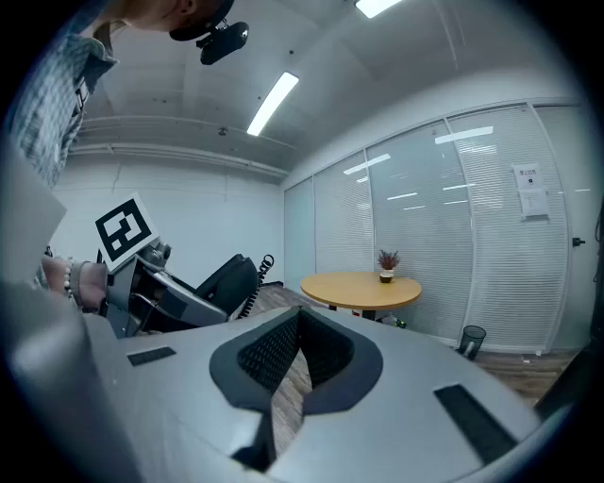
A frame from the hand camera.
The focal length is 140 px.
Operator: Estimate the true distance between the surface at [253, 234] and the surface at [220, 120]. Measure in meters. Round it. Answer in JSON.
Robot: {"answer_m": 2.49}
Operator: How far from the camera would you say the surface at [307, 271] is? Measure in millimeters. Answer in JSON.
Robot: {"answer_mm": 2619}
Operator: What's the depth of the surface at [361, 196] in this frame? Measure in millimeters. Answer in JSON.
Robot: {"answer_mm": 1746}
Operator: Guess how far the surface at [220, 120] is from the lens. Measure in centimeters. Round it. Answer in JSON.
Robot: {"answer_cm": 210}
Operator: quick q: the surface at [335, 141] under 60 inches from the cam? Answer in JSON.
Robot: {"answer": false}
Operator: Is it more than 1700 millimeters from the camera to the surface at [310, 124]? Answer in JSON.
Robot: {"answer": true}
